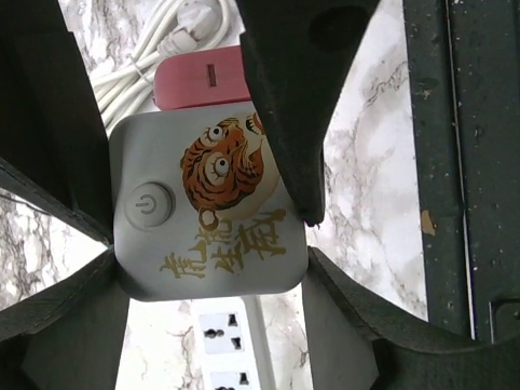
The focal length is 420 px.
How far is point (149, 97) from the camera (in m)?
0.376
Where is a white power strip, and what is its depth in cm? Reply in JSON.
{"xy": [228, 323], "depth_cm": 34.4}
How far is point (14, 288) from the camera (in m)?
0.439
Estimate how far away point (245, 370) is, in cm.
34.4
